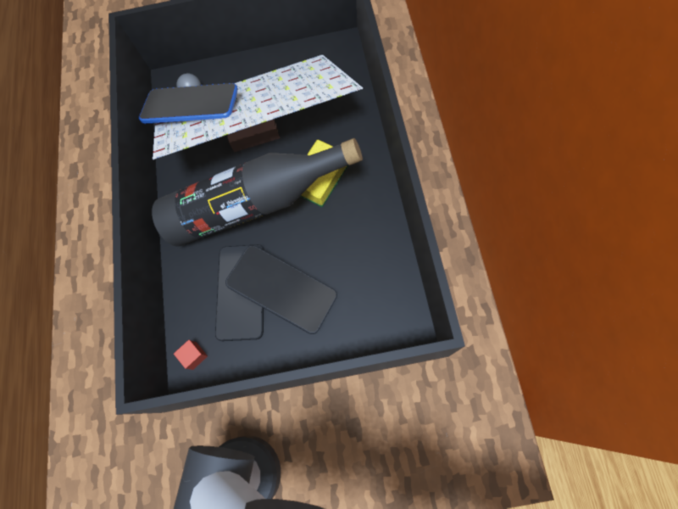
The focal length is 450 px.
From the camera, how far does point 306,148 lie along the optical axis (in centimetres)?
72.8

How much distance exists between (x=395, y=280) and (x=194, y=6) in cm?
53.0

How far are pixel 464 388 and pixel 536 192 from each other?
1.702 ft

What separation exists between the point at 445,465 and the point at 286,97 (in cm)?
54.7

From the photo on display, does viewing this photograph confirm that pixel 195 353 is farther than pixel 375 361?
Yes

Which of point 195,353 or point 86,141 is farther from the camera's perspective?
point 86,141

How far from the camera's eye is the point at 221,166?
73.0 centimetres

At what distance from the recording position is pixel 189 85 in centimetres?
74.4

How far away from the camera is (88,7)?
870mm

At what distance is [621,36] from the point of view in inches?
23.38

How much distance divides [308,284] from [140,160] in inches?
12.70

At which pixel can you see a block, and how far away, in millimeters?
[191, 355], 608 millimeters

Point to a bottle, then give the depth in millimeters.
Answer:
[245,192], 586 millimeters

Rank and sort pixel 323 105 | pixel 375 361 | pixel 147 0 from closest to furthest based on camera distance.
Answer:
pixel 375 361
pixel 323 105
pixel 147 0

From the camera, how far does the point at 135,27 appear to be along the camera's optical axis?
0.72m

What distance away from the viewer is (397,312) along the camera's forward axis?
63.2 centimetres

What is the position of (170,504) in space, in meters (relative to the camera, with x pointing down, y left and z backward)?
(0.324, 0.218, -0.579)

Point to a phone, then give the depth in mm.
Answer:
(189,103), 657 mm

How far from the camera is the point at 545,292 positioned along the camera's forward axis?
98.3 centimetres

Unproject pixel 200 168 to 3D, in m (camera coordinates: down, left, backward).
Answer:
(-0.141, 0.227, -0.732)
